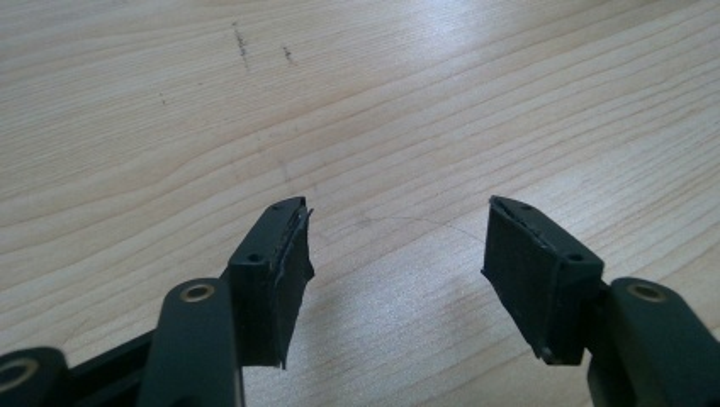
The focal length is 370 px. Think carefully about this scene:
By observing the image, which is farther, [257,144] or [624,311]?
[257,144]

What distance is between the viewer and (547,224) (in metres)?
0.08

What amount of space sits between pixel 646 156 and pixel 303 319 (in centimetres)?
14.6

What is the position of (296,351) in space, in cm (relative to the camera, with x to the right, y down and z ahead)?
(-2.0, 4.7, 11.7)

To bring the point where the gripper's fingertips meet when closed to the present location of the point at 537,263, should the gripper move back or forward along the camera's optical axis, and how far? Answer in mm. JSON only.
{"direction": "back", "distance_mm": 35}

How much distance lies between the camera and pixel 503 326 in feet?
0.39

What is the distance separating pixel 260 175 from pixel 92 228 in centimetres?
6.8

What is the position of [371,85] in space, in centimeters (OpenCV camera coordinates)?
(0.5, -5.5, 17.2)

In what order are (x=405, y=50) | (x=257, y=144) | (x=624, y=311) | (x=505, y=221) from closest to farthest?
(x=624, y=311)
(x=505, y=221)
(x=257, y=144)
(x=405, y=50)

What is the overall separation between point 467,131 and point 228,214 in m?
0.10

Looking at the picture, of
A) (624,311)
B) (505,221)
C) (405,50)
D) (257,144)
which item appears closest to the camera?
(624,311)

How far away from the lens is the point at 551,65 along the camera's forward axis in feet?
0.56

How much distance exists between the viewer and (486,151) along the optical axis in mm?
150

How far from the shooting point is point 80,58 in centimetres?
19.4

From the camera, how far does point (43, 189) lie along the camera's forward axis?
0.506ft

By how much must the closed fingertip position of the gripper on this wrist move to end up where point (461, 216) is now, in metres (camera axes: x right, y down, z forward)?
(0.028, 0.003, 0.026)

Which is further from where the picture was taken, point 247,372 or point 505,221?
point 247,372

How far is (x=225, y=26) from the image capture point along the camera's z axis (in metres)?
0.20

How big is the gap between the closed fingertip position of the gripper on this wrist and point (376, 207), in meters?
0.03

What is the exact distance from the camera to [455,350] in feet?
0.38

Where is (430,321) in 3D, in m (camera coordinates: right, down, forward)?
(0.023, 0.038, 0.119)

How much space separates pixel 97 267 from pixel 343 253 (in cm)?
9.2

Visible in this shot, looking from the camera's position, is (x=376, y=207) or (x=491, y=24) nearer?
(x=376, y=207)

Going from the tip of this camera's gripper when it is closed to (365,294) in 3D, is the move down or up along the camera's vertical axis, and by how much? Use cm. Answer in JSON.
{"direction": "down", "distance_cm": 2.9}

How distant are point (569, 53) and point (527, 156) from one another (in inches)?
2.69

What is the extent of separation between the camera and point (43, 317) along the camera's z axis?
127mm

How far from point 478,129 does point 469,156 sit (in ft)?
0.05
